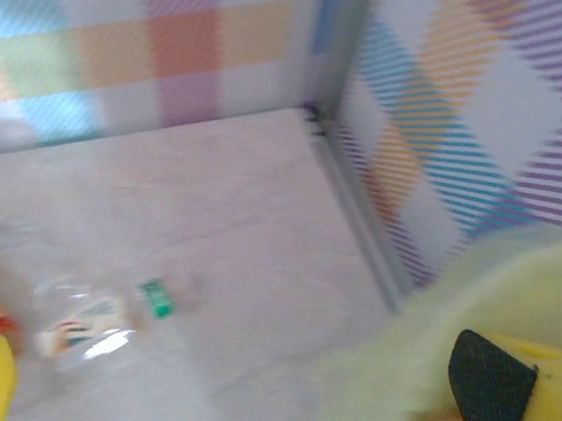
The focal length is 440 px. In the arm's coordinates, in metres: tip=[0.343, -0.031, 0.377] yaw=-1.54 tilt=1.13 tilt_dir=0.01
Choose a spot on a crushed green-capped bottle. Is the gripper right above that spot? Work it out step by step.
Crushed green-capped bottle: pixel (97, 319)
Going straight down, the gripper lands: below the image
Offset right in the image ≈ -0.112 m
Offset up in the image ≈ 0.130 m
Image right, in the arm's axes = (cos(yaw), sin(yaw)) = (cos(-1.54), sin(-1.54)) = (0.031, -1.000)
Image up, in the arm's axes = (-sin(yaw), cos(yaw)) = (1.000, 0.031)
Move = offset right × image right + offset up × image up = -0.112 × (0.031, -1.000) + 0.130 × (1.000, 0.031) = (0.127, 0.116) m
New position = tip + move = (0.343, -0.031) + (0.127, 0.116) = (0.470, 0.085) m
Distance to move = √(0.127² + 0.116²) = 0.172 m
Lined up (within 0.02 m)? 0.172 ≥ 0.02, so no
